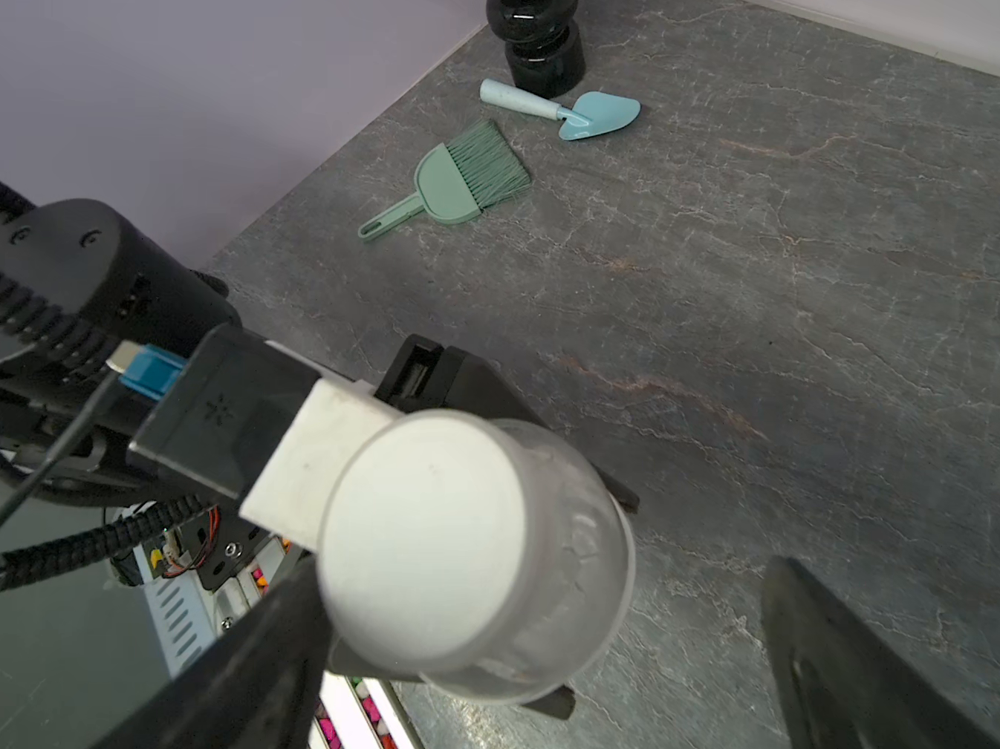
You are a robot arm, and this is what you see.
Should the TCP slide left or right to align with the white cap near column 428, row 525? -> Left.
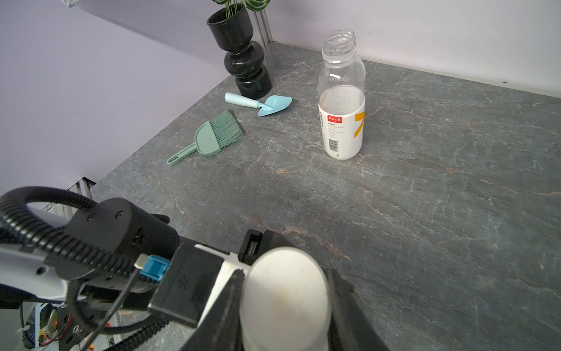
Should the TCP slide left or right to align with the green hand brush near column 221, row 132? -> Left.
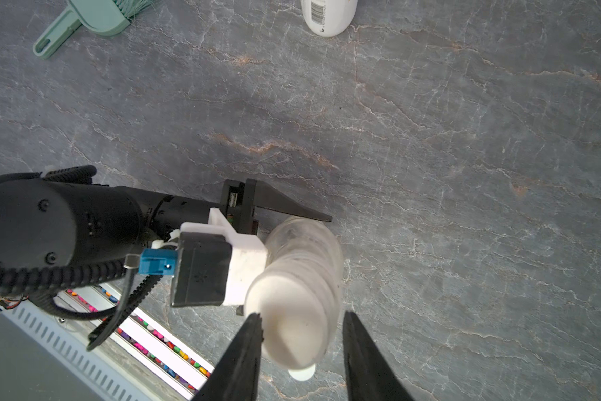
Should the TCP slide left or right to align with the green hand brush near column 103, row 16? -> Left.
